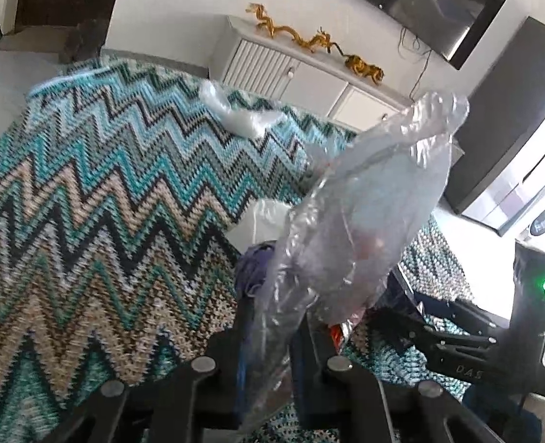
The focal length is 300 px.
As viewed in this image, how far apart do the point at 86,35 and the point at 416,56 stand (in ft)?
6.669

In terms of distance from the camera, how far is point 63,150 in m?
0.213

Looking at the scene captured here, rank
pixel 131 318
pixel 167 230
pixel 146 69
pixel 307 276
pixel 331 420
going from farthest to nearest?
pixel 146 69 → pixel 167 230 → pixel 131 318 → pixel 307 276 → pixel 331 420

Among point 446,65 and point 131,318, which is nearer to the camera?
point 131,318

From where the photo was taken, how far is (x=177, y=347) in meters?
0.164

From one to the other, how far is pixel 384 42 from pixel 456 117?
1.814 metres

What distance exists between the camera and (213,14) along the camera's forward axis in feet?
3.957

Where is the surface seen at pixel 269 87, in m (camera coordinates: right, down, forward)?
(-0.012, -0.642, 1.325)

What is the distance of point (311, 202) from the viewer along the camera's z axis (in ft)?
0.348

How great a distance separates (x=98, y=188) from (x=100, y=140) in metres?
0.066

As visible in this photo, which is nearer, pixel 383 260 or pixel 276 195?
pixel 383 260

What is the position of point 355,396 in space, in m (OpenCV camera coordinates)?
(0.021, 0.043, 0.063)

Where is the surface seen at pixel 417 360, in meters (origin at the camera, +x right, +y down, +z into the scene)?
(0.139, 0.132, 0.239)

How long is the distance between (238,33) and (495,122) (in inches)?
74.05

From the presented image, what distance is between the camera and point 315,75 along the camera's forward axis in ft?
4.319

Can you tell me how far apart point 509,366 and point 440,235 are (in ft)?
1.040

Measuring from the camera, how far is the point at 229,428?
0.063 m

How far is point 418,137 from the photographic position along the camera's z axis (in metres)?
0.104

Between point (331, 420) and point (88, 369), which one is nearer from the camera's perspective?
point (331, 420)

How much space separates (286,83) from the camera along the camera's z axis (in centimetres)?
132.0

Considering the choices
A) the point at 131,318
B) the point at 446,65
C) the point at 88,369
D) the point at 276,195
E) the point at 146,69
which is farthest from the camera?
the point at 446,65

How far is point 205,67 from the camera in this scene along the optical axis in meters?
1.440

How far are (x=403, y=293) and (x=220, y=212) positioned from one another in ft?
0.567
